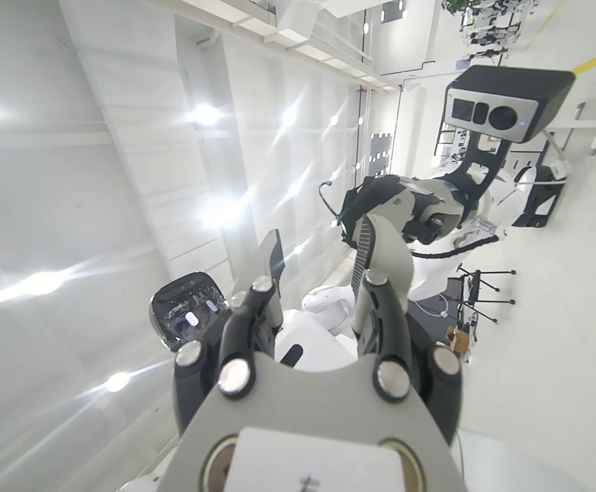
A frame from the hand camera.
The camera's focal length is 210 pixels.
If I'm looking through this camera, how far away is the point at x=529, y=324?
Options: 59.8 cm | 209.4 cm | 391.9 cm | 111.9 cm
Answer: 209.4 cm
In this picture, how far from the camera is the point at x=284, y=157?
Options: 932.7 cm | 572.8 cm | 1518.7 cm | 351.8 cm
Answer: 572.8 cm
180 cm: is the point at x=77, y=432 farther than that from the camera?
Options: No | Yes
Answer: Yes
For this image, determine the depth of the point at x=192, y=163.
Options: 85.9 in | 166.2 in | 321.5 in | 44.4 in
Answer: 166.2 in
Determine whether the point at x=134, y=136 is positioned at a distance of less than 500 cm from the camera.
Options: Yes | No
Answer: Yes
